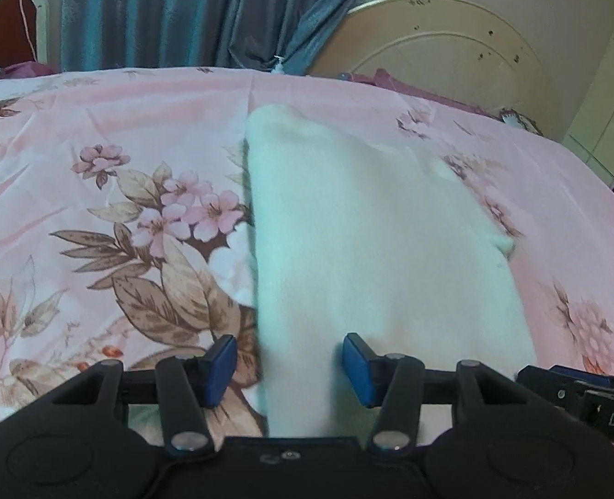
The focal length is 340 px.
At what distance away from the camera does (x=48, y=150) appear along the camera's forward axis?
229 mm

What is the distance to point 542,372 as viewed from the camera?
15.9cm

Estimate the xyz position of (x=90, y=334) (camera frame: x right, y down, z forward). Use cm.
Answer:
(-10.8, 4.2, 14.3)

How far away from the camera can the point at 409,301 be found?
0.596 ft

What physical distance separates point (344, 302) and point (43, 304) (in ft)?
0.54

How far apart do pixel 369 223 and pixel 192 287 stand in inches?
4.35

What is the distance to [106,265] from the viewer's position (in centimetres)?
17.4

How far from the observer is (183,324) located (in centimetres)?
16.4

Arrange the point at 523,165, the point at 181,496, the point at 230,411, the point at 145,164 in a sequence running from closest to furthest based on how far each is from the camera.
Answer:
the point at 181,496, the point at 230,411, the point at 145,164, the point at 523,165

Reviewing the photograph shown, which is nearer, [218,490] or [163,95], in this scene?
[218,490]

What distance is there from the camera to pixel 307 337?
0.16 meters

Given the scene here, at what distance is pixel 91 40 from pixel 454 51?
5.739ft

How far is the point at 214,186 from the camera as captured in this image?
246 mm

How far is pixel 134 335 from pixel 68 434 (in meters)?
0.11

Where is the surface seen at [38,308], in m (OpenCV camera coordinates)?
(-0.145, 0.031, 0.141)

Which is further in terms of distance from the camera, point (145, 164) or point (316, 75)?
point (316, 75)

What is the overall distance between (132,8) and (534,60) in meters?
2.20

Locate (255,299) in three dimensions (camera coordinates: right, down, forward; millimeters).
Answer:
(-28, 28, 187)

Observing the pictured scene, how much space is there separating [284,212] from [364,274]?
2.38 inches

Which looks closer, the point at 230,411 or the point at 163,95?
the point at 230,411

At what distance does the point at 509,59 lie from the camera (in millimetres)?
1525

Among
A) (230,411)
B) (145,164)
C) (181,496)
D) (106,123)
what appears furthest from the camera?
(106,123)

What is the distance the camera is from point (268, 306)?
0.547ft
